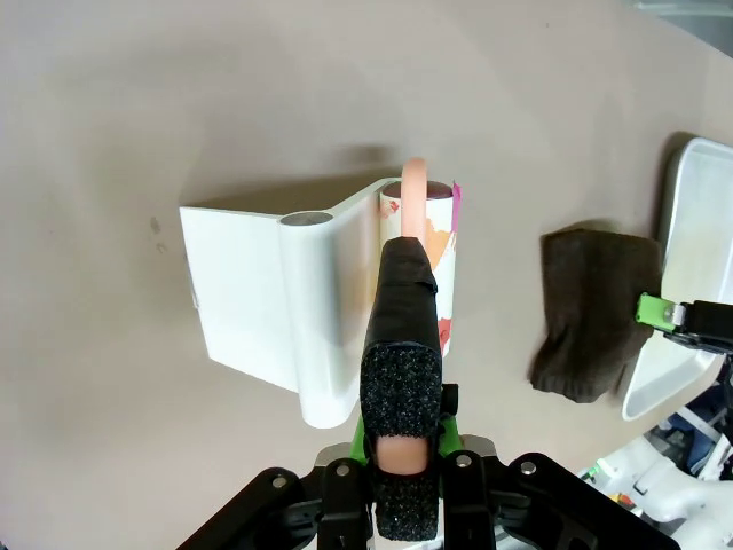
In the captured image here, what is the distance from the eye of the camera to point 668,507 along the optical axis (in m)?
0.565

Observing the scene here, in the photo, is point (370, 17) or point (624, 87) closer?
point (370, 17)

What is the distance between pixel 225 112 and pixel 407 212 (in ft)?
0.390

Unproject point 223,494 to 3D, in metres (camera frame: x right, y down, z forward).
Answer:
(-0.124, 0.186, 0.314)

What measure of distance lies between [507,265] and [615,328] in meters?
0.118

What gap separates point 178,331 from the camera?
0.249 metres

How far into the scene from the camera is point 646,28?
10.78 inches

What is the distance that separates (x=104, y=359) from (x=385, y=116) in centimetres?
24.2

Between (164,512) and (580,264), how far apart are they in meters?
0.431

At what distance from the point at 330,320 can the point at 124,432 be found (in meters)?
0.210

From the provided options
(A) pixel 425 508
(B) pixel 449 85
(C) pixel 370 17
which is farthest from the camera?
(B) pixel 449 85

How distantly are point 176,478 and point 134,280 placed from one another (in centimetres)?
17.7

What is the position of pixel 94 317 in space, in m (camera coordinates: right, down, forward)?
(-0.174, 0.024, 0.226)

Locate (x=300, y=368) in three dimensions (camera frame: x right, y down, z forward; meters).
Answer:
(-0.031, 0.041, 0.193)

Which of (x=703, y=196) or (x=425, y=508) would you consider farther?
(x=703, y=196)

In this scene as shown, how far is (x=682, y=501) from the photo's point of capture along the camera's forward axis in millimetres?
552

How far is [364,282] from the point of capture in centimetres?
20.4

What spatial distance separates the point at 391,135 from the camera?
0.247m

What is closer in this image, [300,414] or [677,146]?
[300,414]

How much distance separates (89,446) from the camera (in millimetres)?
257

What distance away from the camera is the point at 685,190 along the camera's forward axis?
365 mm

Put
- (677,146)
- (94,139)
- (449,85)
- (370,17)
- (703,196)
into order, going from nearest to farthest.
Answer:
(94,139) < (370,17) < (449,85) < (677,146) < (703,196)

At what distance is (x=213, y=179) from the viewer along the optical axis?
222mm
